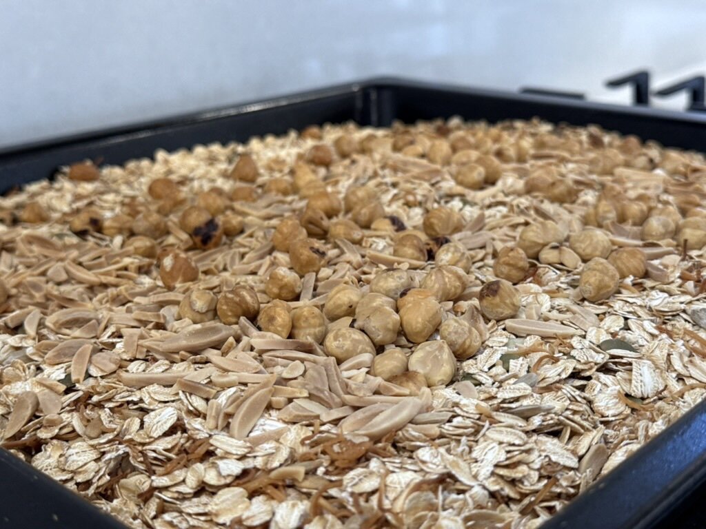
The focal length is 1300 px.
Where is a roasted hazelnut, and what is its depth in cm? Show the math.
Position in the image: (347, 344)
Endpoints: (323, 344), (374, 346)
Size in pixels = √((374 − 323)² + (346 − 344)²) = 51 px
Real size ≈ 1.4 cm
Distance from the camera = focal length × real size ÷ size in pixels = 1300 × 1.4 ÷ 51 = 35.7 cm
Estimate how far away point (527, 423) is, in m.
0.320
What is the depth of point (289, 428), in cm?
31.8
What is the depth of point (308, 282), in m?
0.389
